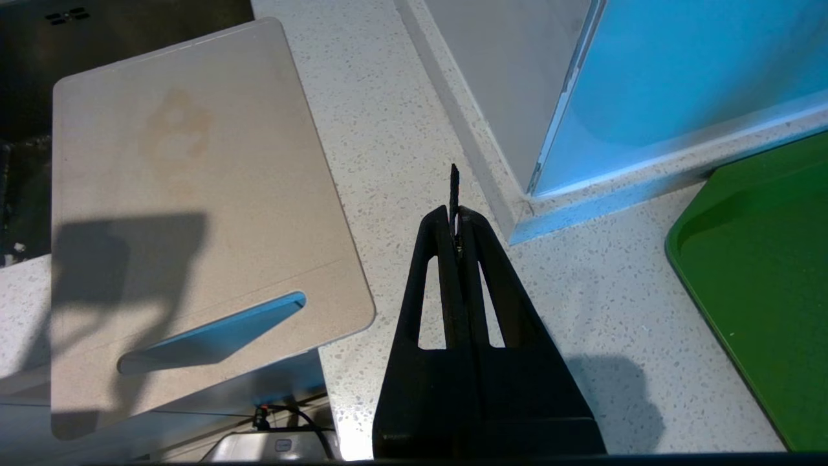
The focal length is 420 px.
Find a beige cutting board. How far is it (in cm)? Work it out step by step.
Position in the image: (199, 227)
Endpoints: (52, 263), (329, 172)
Size in the image = √((329 − 52)² + (263 − 172)²) = 292 px
Real size ≈ 24.8 cm
Distance from the camera = focal length × real size ÷ size in the image = 420 × 24.8 ÷ 292 = 35.7 cm
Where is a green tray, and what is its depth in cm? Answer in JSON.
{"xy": [748, 233], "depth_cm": 33.9}
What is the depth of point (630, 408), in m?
0.292
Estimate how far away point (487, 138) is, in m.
0.342
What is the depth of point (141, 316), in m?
0.331
